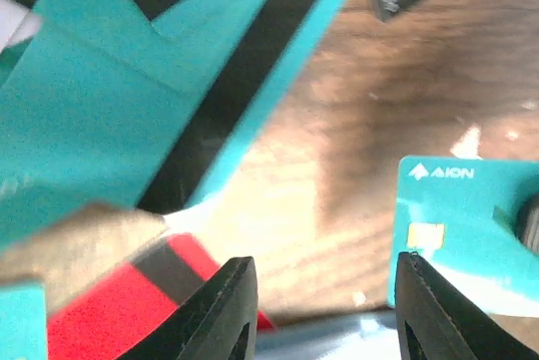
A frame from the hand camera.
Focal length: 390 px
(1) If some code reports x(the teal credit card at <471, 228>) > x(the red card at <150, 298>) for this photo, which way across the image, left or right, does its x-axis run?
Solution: Right
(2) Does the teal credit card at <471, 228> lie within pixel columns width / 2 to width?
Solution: Yes
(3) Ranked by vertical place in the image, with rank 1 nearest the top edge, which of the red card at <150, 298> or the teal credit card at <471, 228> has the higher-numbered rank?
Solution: The red card
